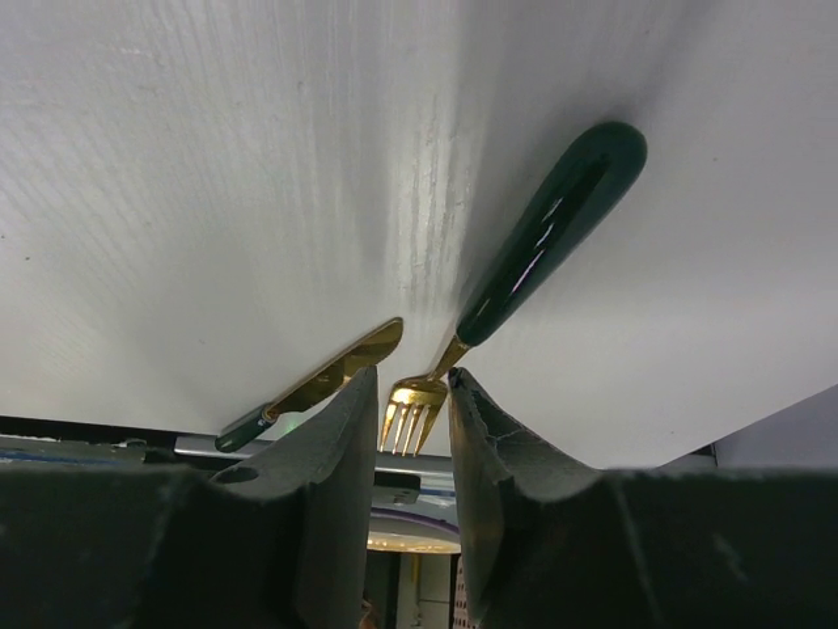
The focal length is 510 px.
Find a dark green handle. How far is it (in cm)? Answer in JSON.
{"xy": [604, 160], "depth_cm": 9.2}
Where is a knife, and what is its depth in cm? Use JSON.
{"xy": [376, 346], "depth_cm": 18.1}
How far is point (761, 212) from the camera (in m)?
0.11
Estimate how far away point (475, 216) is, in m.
0.12
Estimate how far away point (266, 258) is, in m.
0.14
